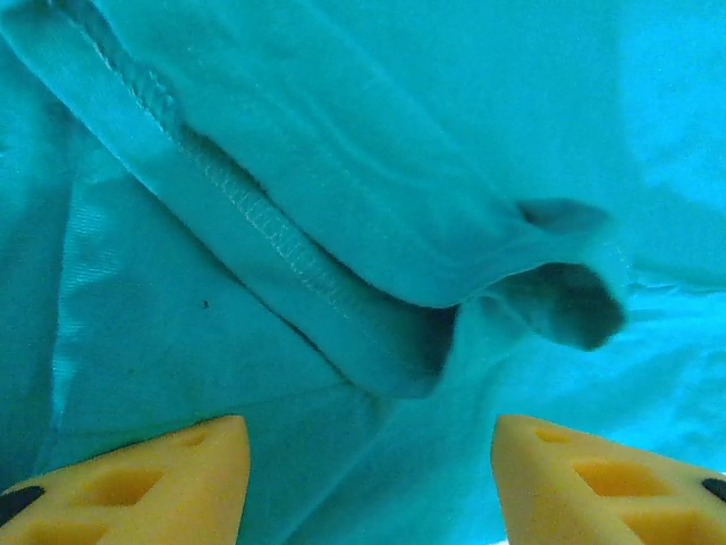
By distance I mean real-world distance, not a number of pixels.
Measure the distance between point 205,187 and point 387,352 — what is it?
0.203 feet

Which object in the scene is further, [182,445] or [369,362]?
[369,362]

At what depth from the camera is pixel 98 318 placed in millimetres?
83

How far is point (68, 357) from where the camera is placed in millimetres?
82

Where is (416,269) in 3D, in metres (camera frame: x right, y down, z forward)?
(0.014, -0.001, 0.120)

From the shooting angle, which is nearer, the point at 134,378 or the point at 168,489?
the point at 168,489

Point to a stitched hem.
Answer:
[243,216]

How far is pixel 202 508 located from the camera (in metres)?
0.070

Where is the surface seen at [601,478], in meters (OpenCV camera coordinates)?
(0.039, 0.034, 0.073)

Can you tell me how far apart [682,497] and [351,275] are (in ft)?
0.255

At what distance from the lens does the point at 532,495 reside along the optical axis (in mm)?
74

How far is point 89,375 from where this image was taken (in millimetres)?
82

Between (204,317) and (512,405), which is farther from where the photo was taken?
(512,405)

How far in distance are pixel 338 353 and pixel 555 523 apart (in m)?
0.061

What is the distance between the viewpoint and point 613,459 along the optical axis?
2.80 inches

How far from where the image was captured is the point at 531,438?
3.07 inches

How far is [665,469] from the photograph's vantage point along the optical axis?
6.7 cm
